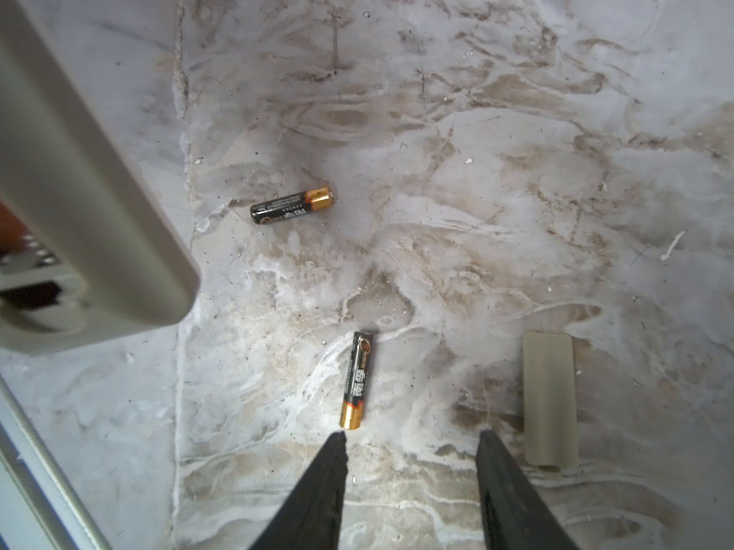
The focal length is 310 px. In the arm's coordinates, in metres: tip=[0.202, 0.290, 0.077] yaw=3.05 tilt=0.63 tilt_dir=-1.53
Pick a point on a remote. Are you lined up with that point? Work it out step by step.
Remote: pixel (75, 200)
Going straight down, the gripper lands at: (420, 398)
Error right in the picture ≈ -0.063 m
Error up in the picture ≈ 0.059 m
Picture right, in the arm's axes = (cos(yaw), sin(yaw)) = (cos(3.05), sin(3.05)) = (-0.996, 0.091)
Picture up, in the arm's axes = (-sin(yaw), cos(yaw)) = (-0.091, -0.996)
Move = error right × picture right + error up × picture up = -0.063 × (-0.996, 0.091) + 0.059 × (-0.091, -0.996) = (0.057, -0.064) m
New position = tip + move = (0.202, 0.290) + (0.057, -0.064) = (0.259, 0.226) m
Length of the move = √(0.057² + (-0.064)²) = 0.086 m
Lined up (within 0.02 m)? 0.086 ≥ 0.02, so no
